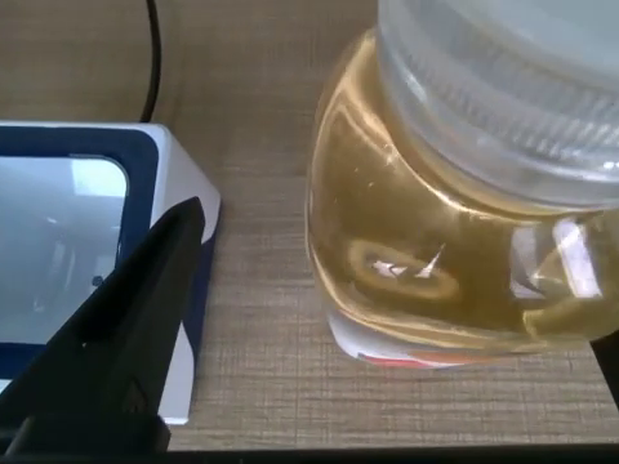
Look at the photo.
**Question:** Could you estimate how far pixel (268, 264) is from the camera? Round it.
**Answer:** 21 cm.

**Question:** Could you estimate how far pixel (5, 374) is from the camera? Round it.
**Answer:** 15 cm.

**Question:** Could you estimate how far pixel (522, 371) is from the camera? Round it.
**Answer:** 19 cm.

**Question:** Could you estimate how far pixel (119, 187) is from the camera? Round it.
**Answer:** 18 cm.

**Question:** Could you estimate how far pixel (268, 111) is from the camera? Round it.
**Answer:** 25 cm.

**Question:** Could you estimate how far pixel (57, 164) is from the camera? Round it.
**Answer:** 18 cm.

